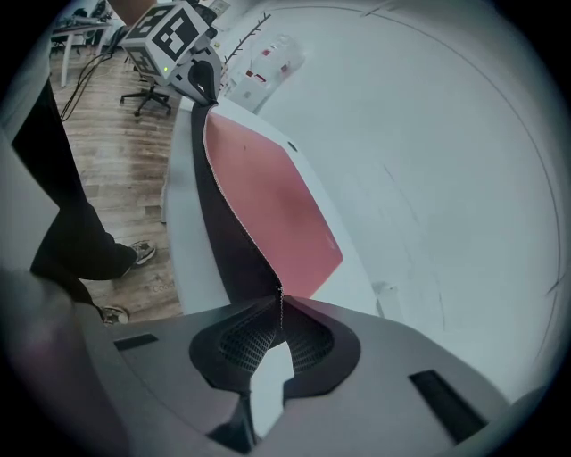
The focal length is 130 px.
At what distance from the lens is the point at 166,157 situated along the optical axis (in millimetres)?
867

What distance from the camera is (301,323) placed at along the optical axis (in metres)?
0.078

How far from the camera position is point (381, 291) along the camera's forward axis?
22.67 inches

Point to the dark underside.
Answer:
[227, 240]

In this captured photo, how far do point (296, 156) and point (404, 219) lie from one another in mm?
601

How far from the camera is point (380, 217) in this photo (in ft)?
1.963

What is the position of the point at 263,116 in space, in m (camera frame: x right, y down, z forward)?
(-0.176, -0.964, 0.962)

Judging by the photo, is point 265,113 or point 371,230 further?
point 265,113

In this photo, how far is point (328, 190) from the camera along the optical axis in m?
0.742

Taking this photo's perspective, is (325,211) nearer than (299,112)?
Yes

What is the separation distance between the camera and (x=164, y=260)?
0.615 m

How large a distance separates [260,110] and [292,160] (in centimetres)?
97.8

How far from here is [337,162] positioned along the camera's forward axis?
691 mm

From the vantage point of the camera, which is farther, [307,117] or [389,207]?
[307,117]

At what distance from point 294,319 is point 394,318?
2.844 feet

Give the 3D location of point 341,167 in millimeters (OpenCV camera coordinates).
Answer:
(321, -339, 683)

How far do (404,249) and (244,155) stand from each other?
0.787 meters

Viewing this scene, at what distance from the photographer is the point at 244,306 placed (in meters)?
0.080
